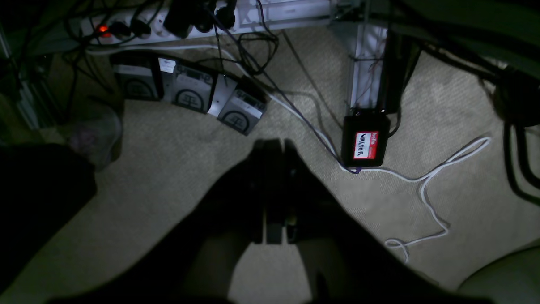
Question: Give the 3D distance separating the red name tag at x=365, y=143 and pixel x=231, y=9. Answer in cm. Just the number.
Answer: 37.6

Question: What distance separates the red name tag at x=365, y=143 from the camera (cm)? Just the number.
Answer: 54.1

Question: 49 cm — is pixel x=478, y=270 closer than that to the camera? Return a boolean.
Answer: false

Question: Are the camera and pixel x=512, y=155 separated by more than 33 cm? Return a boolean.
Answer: true

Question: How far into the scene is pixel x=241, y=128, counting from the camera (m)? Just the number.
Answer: 0.575

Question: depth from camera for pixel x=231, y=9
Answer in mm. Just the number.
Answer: 399

